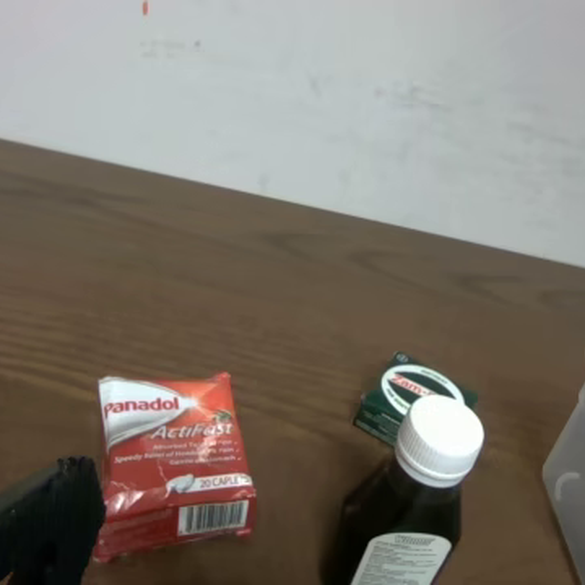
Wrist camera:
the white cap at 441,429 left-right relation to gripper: right
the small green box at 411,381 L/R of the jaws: right
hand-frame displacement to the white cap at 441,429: right by 3.8 cm; down by 5.8 cm; forward by 8.2 cm
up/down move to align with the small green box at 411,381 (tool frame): down by 13.3 cm
